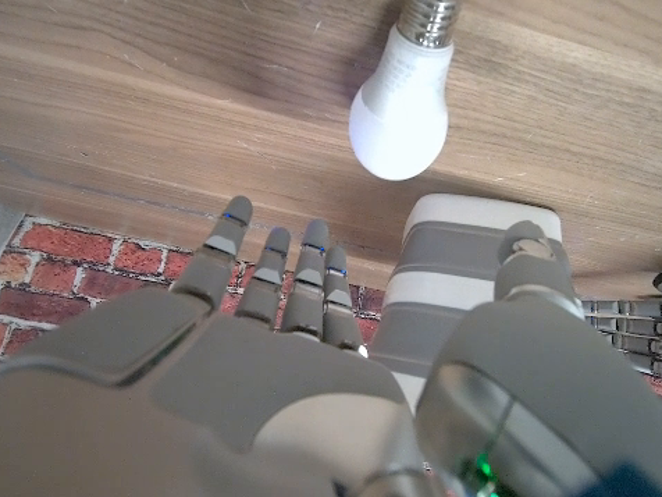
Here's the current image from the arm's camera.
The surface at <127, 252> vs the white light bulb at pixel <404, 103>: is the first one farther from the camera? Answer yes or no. yes
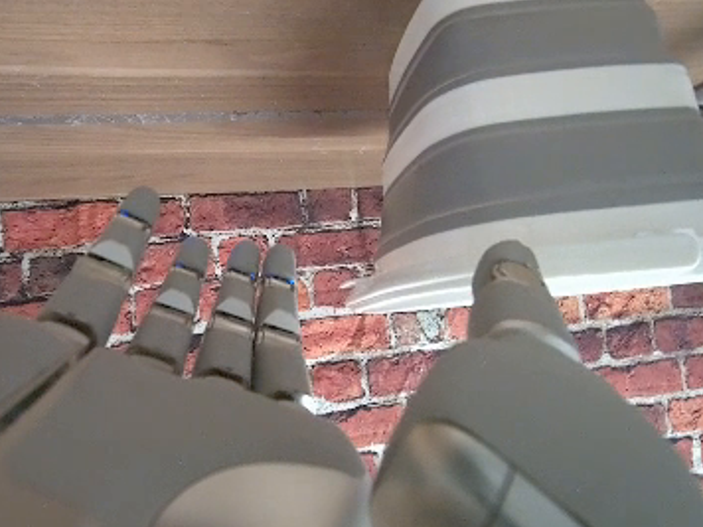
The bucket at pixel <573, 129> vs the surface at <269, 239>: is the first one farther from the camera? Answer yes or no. no
